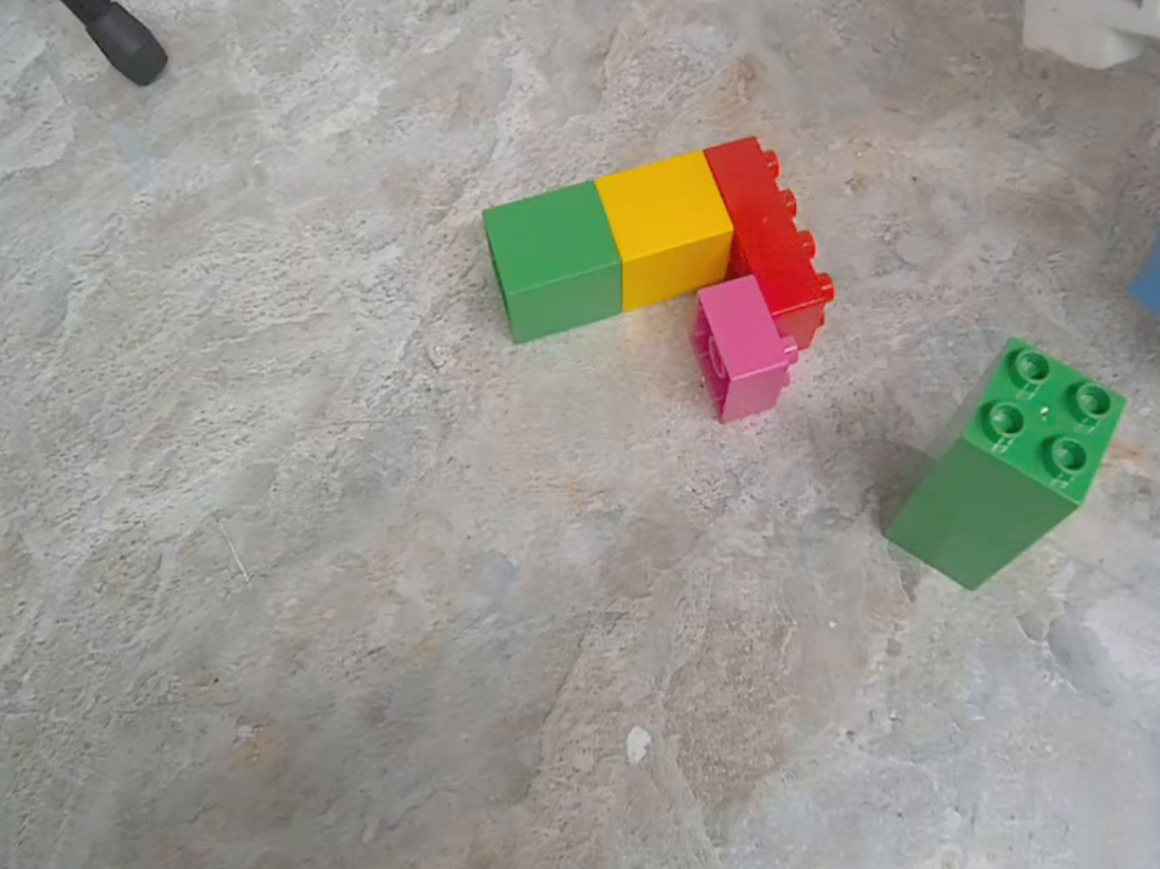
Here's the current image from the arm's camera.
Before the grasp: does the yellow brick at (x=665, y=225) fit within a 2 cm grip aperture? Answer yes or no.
No.

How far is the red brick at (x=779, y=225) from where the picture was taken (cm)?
30.6 cm.

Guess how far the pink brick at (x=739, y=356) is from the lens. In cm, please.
28.9 cm.

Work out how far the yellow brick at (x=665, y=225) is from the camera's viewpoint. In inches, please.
12.1 in.

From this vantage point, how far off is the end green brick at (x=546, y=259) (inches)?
11.9 in.

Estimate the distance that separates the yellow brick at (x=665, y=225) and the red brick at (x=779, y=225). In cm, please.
3.6 cm.

